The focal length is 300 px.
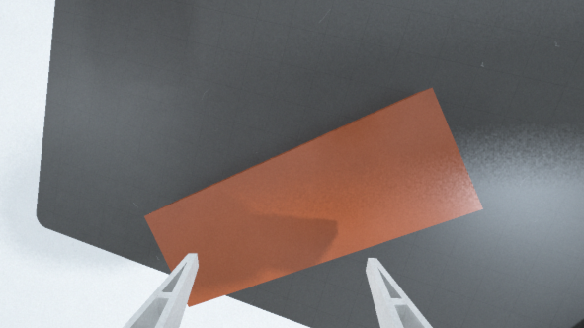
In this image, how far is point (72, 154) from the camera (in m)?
0.189

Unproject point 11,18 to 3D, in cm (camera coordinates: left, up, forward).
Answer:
(17.8, 9.2, 18.3)

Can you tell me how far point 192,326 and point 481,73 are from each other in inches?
8.69

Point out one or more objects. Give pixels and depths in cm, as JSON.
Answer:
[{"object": "block", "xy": [320, 200], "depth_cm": 13.8}]

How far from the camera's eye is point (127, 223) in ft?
0.623

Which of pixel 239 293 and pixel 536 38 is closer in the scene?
pixel 536 38

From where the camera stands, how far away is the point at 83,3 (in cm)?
17.2

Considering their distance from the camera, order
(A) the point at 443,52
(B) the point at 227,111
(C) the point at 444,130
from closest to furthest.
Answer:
(C) the point at 444,130 < (A) the point at 443,52 < (B) the point at 227,111

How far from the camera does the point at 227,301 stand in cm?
18.7

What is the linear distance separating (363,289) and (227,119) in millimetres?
123

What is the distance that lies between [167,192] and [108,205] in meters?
0.045

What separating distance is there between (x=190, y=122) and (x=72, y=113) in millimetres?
81

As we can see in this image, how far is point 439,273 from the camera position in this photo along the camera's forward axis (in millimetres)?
161

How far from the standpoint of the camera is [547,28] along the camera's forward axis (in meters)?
0.136

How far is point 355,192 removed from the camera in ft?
0.441

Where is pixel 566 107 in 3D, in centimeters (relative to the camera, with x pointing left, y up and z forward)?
(-12.4, 2.6, 14.0)

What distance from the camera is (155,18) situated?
0.166m

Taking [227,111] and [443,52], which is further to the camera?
[227,111]
